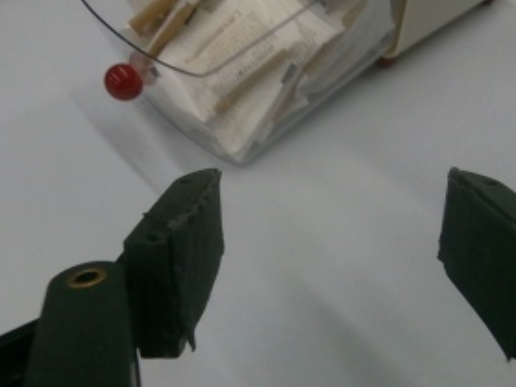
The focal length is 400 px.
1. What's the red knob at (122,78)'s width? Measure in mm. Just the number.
16
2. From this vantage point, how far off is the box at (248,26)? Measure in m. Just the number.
0.183
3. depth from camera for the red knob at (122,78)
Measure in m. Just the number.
0.181
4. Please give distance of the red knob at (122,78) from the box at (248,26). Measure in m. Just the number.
0.061
